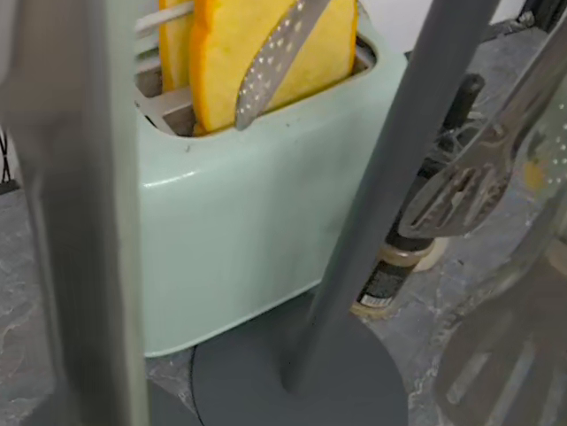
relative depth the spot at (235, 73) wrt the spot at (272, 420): -7 cm.
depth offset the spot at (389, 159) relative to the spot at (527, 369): 4 cm.
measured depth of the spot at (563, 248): 19 cm.
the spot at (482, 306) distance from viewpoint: 21 cm.
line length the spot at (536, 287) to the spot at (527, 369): 3 cm.
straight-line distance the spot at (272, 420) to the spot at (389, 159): 21 cm.
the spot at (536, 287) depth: 20 cm.
